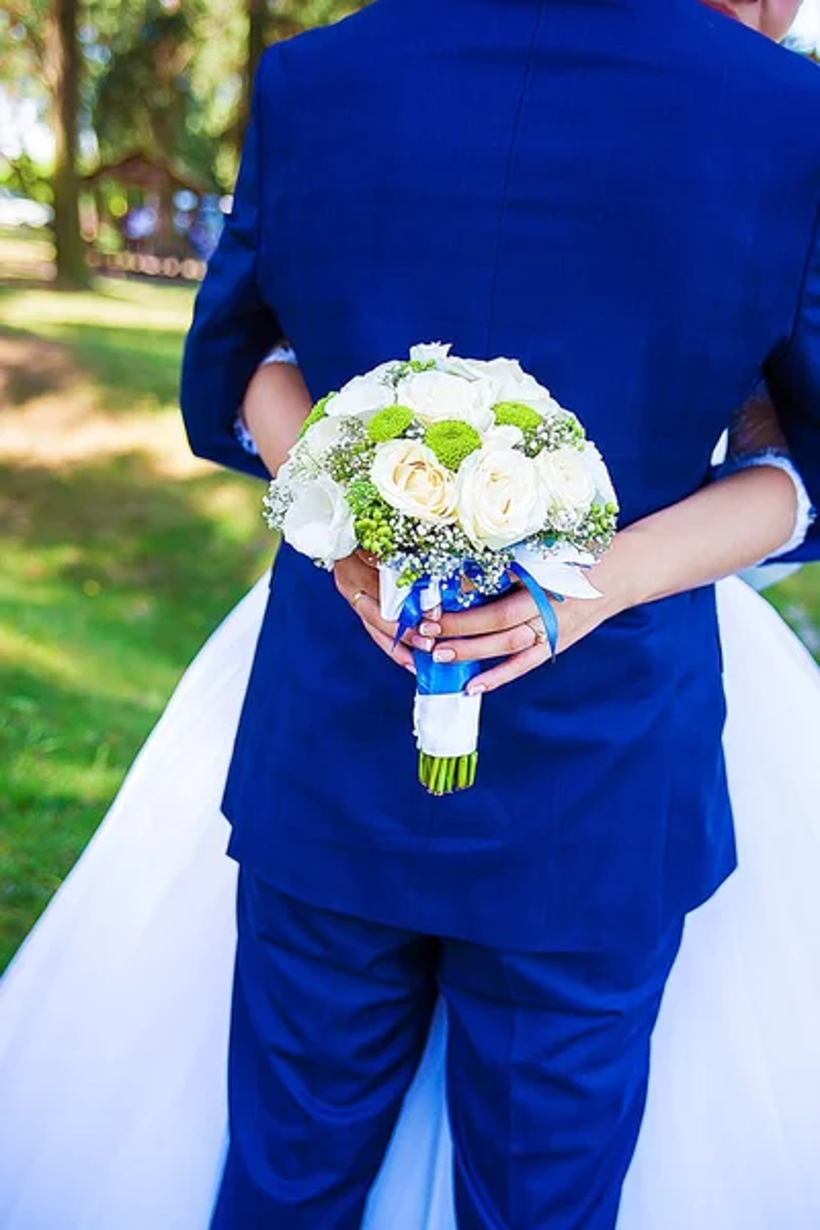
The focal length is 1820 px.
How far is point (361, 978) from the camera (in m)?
1.55
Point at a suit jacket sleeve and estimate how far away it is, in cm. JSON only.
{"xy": [230, 314], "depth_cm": 155.5}
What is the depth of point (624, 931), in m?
1.48
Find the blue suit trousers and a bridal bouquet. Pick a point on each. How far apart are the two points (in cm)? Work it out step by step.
Blue suit trousers: at (372, 1046), depth ≈ 157.6 cm
Bridal bouquet: at (449, 509), depth ≈ 123.1 cm
Difference across the image ≈ 45.0 cm
Depth difference = 157.6 − 123.1 = 34.5 cm
Distance = √(difference across the image² + depth difference²) = √(45.0² + 34.5²) = 56.7 cm
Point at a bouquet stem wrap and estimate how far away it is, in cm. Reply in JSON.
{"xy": [452, 677], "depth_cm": 133.0}
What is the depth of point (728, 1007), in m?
1.80
